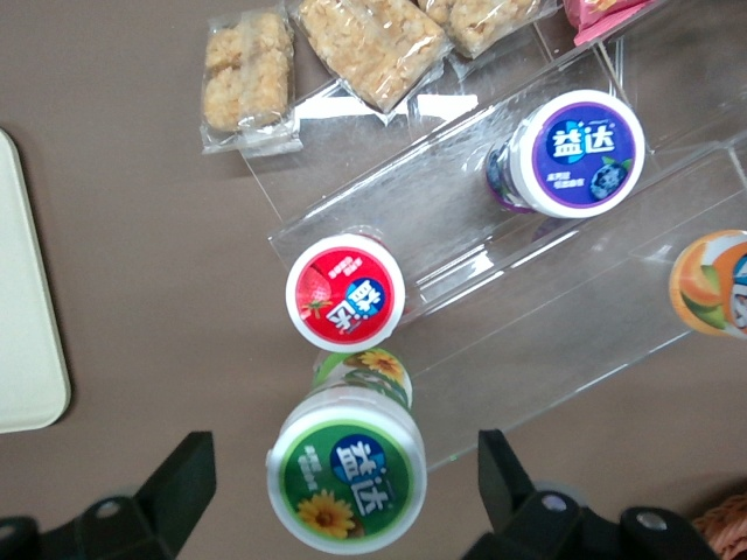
Moving the cream tray at <22, 303> which way, right or left, would make it more off-centre in the picture?
left
If the image were mirrored left to right before planning, on which side, left or right, would the cream tray at <22, 303> appear?
right
